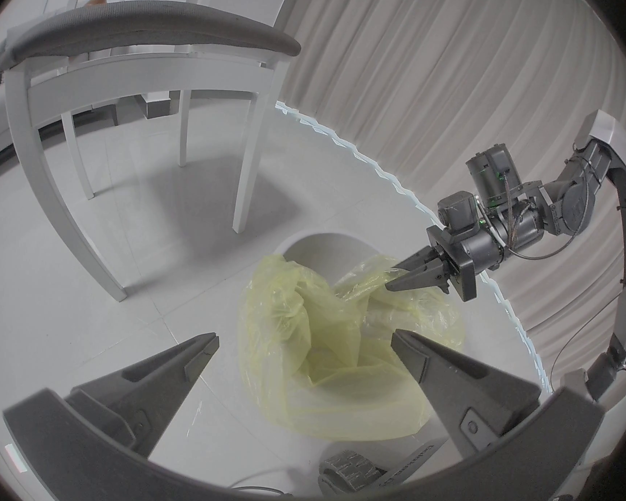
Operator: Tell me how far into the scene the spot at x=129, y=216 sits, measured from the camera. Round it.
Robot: About 14 inches.
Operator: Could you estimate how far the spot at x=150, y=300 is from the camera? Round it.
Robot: About 12 inches.
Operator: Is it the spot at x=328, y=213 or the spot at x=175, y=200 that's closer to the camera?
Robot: The spot at x=175, y=200.
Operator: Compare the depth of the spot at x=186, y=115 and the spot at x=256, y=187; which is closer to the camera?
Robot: The spot at x=186, y=115.
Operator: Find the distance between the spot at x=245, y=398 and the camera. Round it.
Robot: About 11 inches.
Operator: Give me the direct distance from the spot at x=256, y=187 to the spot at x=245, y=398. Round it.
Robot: About 25 inches.
